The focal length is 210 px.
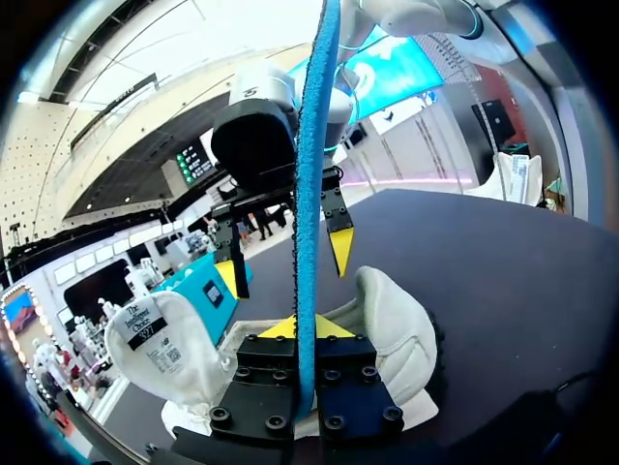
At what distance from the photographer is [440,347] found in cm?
14.2

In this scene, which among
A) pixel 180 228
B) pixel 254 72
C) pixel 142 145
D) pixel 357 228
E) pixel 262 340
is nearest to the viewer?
pixel 262 340

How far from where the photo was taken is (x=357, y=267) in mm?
379

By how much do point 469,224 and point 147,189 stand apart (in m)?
8.609

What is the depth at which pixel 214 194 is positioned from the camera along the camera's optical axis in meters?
6.184

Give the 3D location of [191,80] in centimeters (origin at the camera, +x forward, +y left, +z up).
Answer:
(382.4, 328.6, 443.9)

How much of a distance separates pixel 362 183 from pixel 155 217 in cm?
722.7

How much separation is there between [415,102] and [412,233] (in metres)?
3.443

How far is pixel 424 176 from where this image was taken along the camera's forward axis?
3.462 metres

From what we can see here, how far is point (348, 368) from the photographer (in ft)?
0.215

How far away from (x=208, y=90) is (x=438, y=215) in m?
6.111

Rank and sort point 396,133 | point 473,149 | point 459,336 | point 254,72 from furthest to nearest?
point 396,133
point 473,149
point 254,72
point 459,336

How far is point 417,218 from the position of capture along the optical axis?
0.435m

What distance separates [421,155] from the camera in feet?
10.522

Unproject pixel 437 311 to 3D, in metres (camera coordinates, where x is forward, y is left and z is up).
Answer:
(0.183, -0.144, -0.082)

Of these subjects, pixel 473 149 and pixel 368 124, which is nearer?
pixel 473 149

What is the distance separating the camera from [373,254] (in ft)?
1.287

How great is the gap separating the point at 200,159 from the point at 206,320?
717.3cm

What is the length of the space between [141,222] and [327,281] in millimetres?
7878

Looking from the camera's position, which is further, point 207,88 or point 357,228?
point 207,88

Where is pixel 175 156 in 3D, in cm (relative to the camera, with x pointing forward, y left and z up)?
(588.9, 479.8, 293.4)

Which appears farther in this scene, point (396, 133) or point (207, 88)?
point (207, 88)

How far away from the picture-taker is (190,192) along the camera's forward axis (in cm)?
613.3
